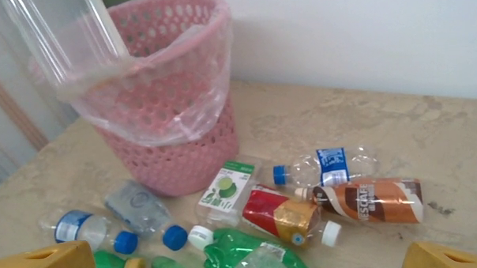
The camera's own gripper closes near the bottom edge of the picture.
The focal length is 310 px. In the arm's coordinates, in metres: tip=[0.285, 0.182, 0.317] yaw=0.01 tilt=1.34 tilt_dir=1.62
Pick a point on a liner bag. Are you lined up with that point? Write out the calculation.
Liner bag: at (184, 75)
Going straight down, the gripper lands: below the image
Offset right in the image ≈ -0.089 m
Offset up in the image ≈ 0.278 m
Image right, in the arm's axes = (cos(yaw), sin(yaw)) = (cos(0.01), sin(0.01)) = (1.000, 0.010)
Image up, in the arm's axes = (-sin(yaw), cos(yaw)) = (-0.010, 1.000)
Move = offset right × image right + offset up × image up = -0.089 × (1.000, 0.010) + 0.278 × (-0.010, 1.000) = (-0.092, 0.277) m
New position = tip + move = (0.285, 0.182) + (-0.092, 0.277) = (0.193, 0.459) m
Distance to move = √((-0.092)² + 0.277²) = 0.292 m
Lined up (within 0.02 m)? 0.292 ≥ 0.02, so no
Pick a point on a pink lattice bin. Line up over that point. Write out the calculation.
Pink lattice bin: at (172, 154)
Going straight down, the gripper lands: below the image
Offset right in the image ≈ -0.145 m
Offset up in the image ≈ 0.279 m
Image right, in the arm's axes = (cos(yaw), sin(yaw)) = (cos(0.01), sin(0.01)) = (1.000, 0.010)
Image up, in the arm's axes = (-sin(yaw), cos(yaw)) = (-0.010, 1.000)
Move = offset right × image right + offset up × image up = -0.145 × (1.000, 0.010) + 0.279 × (-0.010, 1.000) = (-0.148, 0.278) m
New position = tip + move = (0.285, 0.182) + (-0.148, 0.278) = (0.137, 0.460) m
Distance to move = √((-0.148)² + 0.278²) = 0.315 m
Lined up already (within 0.02 m)? 0.315 ≥ 0.02, so no
